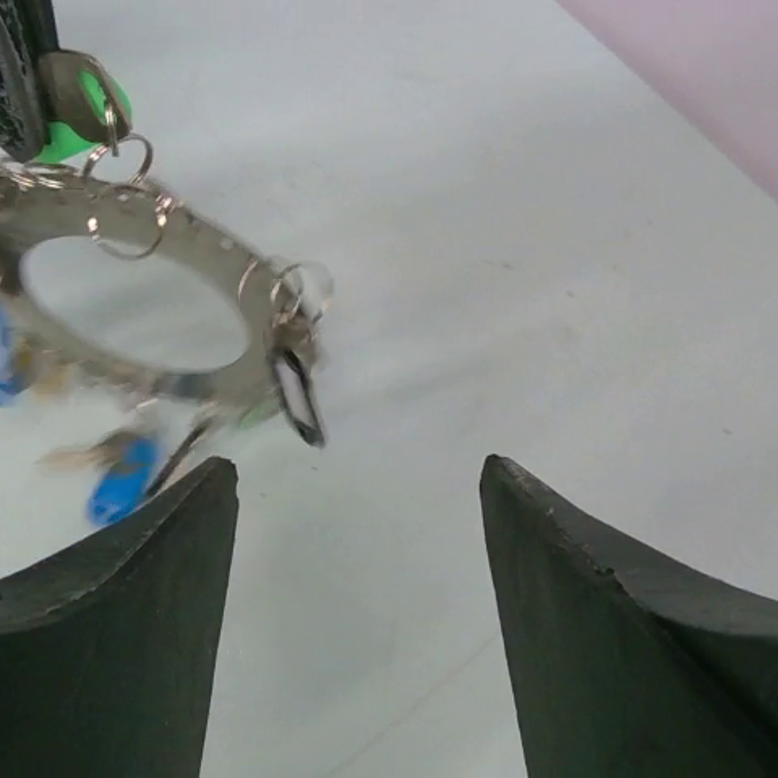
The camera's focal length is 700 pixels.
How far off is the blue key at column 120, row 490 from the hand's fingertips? 9.0 inches
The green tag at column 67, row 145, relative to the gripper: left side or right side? Left
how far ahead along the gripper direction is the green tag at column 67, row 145 3.5 inches
